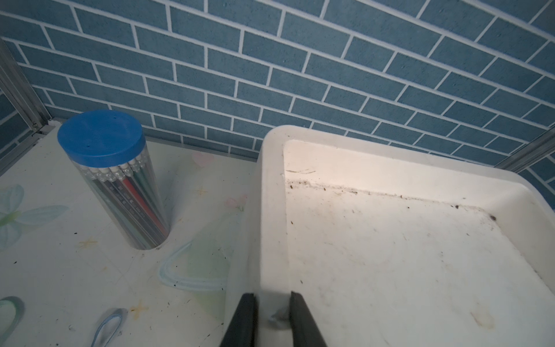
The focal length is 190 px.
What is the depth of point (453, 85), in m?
0.382
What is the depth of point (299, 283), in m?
0.112
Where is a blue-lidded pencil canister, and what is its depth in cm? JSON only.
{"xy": [101, 139], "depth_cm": 18.9}
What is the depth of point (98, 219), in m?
0.333
